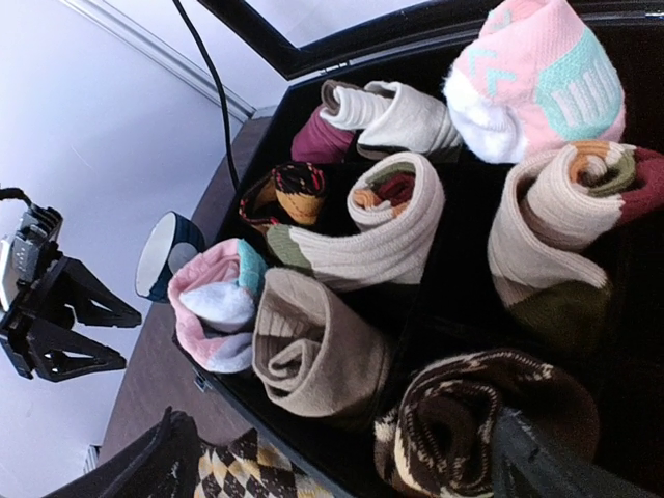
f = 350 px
The horizontal direction the black case @ (439, 319) must move in the image to reach the patterned fabric @ (259, 469) is left.
Since the patterned fabric @ (259, 469) won't move, the sock fabric @ (565, 196) must go to the left in the image to meet it.
versus the patterned fabric @ (259, 469), the sock fabric @ (565, 196) in camera depth: closer
The way the patterned fabric @ (259, 469) must go, vertically in the frame, to land at the black case @ (439, 319) is up.
The depth of the black case @ (439, 319) relative to the sock fabric @ (565, 196), from the camera's perspective: farther.
In image terms, the vertical direction the black case @ (439, 319) must move to reach the sock fabric @ (565, 196) is up.
